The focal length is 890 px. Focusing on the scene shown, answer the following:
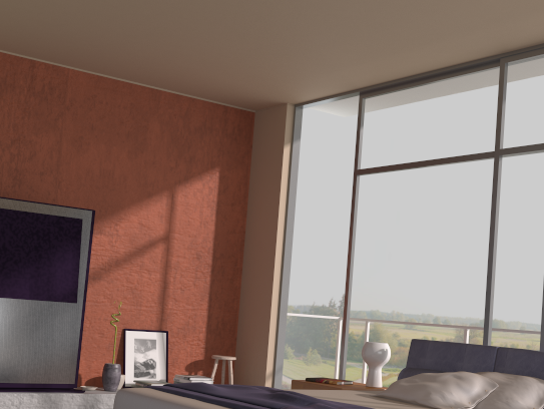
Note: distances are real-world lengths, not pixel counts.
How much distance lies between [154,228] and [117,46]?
1921 millimetres

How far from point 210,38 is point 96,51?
1201 mm

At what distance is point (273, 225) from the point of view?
8826mm

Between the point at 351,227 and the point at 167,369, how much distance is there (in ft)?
7.41

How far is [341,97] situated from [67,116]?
2.51m

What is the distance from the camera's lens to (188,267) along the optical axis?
28.9 ft

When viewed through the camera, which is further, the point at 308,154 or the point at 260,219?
the point at 308,154

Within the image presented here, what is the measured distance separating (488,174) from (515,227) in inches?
66.7

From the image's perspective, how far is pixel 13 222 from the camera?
7466 mm

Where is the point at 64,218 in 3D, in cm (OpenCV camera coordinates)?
(-177, 12, 772)

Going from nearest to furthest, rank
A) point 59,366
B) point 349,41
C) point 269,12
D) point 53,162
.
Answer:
1. point 269,12
2. point 349,41
3. point 59,366
4. point 53,162

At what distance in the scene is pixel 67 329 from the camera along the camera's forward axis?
300 inches

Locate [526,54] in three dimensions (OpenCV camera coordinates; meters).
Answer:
(1.88, -1.11, 6.55)

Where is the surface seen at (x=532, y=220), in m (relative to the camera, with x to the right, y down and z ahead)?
(7.49, 0.44, 25.22)

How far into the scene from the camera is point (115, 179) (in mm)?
8442

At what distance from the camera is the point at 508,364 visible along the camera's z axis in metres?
5.73

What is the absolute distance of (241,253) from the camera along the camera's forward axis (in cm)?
918

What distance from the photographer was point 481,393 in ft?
17.4

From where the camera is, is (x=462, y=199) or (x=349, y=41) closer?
(x=349, y=41)

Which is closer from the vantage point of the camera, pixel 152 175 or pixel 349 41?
pixel 349 41

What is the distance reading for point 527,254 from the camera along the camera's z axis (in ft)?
82.4

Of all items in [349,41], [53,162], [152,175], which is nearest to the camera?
[349,41]

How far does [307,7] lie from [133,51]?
2.01 m
